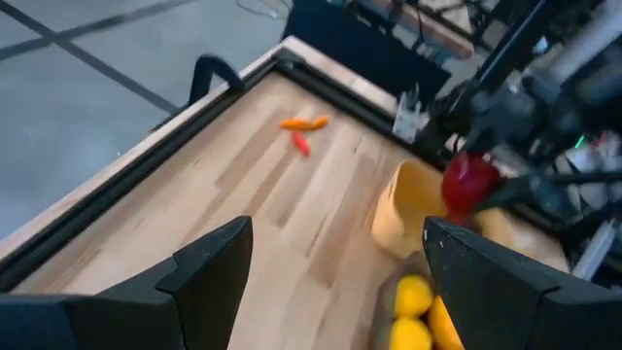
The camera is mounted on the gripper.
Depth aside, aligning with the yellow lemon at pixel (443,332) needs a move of 14.7 cm to the right and 24.8 cm down.
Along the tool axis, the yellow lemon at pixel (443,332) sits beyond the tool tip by 19.5 cm.
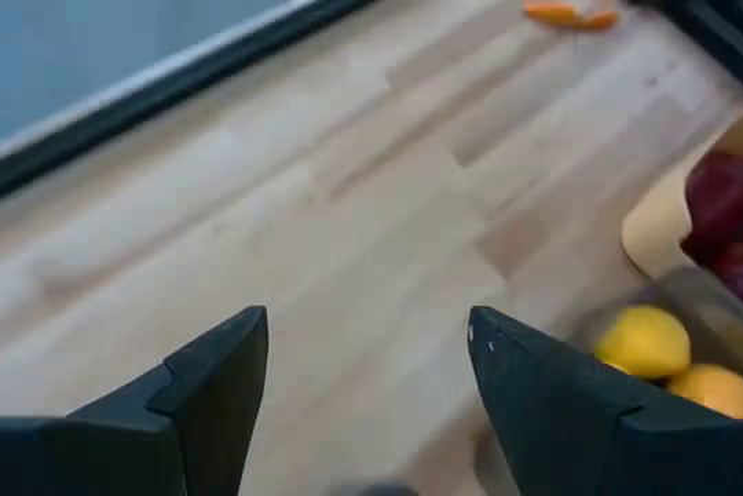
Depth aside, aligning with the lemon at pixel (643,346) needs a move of 19.9 cm to the right and 10.7 cm down.
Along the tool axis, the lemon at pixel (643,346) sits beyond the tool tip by 16.4 cm.
